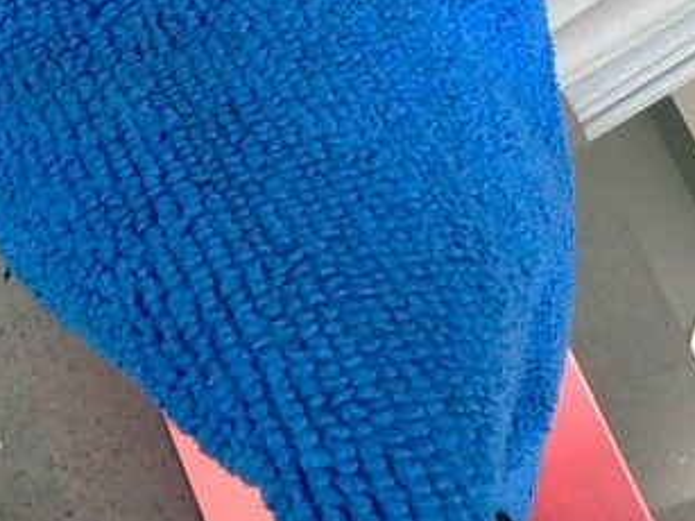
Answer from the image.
Camera distance of the towel @ <259, 195> (centimeters)?

Roughly 9 cm.

Compute the depth difference, the point at <112, 515> minus the point at <225, 161>. Answer in centimeters.

Roughly 33 cm.

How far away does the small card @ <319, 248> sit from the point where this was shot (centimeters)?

Not in frame.

